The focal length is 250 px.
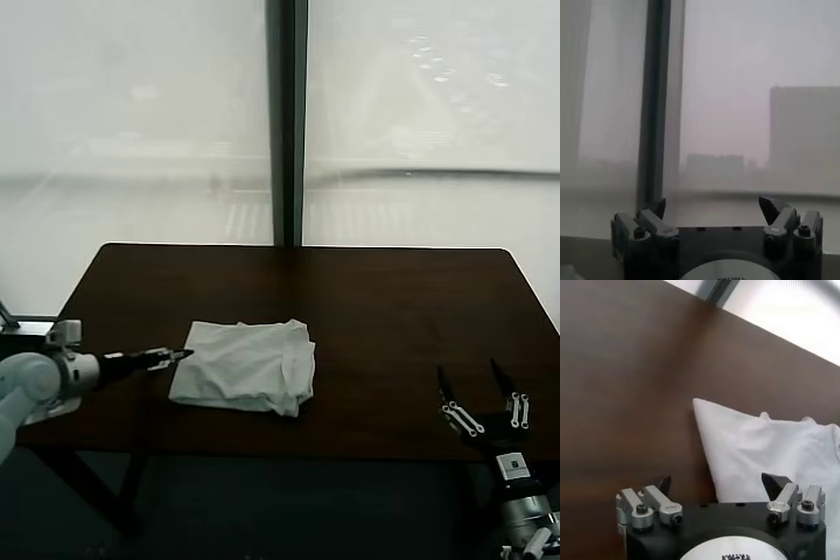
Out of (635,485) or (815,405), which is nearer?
(635,485)

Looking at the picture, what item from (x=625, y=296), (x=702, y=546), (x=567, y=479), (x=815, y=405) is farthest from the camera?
(x=815, y=405)

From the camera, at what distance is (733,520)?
16.4cm

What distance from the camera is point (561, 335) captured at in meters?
0.35

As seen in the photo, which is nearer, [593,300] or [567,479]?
[567,479]

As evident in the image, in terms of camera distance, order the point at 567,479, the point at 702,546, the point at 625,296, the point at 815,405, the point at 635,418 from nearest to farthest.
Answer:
1. the point at 702,546
2. the point at 567,479
3. the point at 635,418
4. the point at 625,296
5. the point at 815,405

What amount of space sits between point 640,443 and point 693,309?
0.37 m

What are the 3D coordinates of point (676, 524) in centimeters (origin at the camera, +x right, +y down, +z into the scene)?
(-1.5, 6.7, 16.0)

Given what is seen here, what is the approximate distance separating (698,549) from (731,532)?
2.3 centimetres

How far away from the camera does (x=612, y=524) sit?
261 millimetres

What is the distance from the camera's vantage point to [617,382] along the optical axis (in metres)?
0.35

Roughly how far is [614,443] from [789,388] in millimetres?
455

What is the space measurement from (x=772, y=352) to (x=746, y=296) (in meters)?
0.22

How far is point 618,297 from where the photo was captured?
1.463 ft

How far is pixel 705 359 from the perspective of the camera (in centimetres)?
48.9

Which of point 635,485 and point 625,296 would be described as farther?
point 625,296

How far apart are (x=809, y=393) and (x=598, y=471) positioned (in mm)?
561

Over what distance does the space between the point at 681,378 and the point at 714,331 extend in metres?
0.19

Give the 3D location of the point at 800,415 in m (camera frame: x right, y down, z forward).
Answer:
(0.231, -0.011, 0.569)

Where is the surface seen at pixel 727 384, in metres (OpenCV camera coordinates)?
(0.054, -0.069, 0.486)

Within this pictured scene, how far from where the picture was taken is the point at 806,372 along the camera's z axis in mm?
702

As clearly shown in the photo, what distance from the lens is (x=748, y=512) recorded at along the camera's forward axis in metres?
0.17

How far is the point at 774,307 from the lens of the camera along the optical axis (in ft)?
2.62
